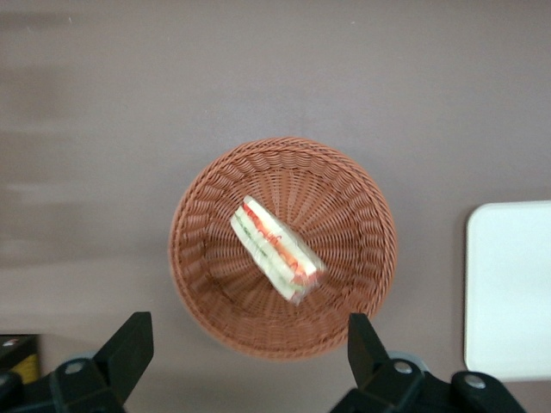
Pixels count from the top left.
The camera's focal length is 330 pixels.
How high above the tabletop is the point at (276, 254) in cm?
9.6 centimetres
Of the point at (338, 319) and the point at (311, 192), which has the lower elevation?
the point at (311, 192)
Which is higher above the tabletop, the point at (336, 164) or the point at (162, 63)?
the point at (336, 164)
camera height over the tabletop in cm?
47.5 centimetres
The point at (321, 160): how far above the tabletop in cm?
4.8 centimetres
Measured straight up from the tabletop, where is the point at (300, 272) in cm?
12.1 centimetres
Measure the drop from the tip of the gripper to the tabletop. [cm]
31.8 centimetres
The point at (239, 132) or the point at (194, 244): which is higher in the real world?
the point at (194, 244)
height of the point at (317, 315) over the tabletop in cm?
2.0 centimetres
